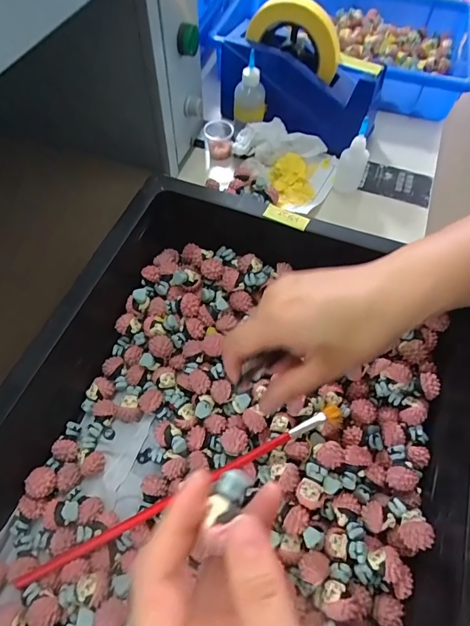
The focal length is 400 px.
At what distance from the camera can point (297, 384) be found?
9.41 inches

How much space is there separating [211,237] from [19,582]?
304mm

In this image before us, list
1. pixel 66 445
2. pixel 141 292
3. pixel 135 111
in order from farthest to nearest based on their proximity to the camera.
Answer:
pixel 135 111
pixel 141 292
pixel 66 445

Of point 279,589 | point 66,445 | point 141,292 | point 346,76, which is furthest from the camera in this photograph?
point 346,76

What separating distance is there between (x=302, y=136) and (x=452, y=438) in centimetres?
38.0

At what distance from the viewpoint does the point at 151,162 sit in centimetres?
47.9

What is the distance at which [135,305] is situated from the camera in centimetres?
35.1

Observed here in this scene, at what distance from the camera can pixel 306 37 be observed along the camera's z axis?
477mm

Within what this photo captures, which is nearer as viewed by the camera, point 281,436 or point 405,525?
point 405,525

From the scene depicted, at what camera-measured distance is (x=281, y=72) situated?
49.3 centimetres

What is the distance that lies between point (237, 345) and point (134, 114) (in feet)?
1.116

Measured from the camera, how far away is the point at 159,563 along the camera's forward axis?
0.140 m

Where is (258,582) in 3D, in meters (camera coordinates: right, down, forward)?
(0.008, 0.090, 0.133)

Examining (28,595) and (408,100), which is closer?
(28,595)

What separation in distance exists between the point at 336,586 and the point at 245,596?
5.74 inches

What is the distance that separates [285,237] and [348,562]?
248 mm

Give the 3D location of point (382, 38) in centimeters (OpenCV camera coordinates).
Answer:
(23.2, -43.1, 62.2)

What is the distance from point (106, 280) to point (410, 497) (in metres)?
0.290

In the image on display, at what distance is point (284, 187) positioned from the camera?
19.11 inches

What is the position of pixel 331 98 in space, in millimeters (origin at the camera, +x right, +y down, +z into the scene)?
(118, -265, 489)

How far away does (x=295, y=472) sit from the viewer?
284 mm

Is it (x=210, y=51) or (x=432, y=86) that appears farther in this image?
(x=210, y=51)

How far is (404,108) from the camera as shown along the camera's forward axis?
22.46 inches
